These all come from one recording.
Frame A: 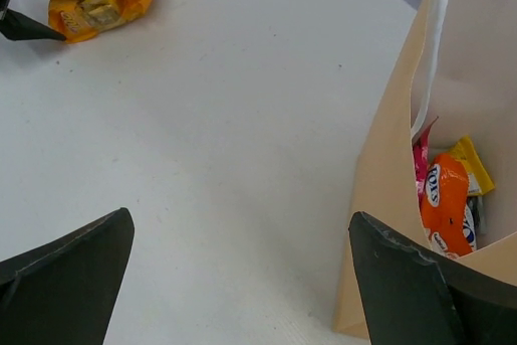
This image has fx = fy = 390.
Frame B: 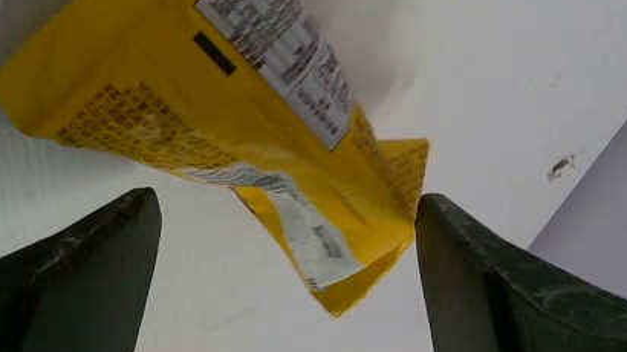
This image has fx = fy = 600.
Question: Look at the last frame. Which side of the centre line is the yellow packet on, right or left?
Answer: left

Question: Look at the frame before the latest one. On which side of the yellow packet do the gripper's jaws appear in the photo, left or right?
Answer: left

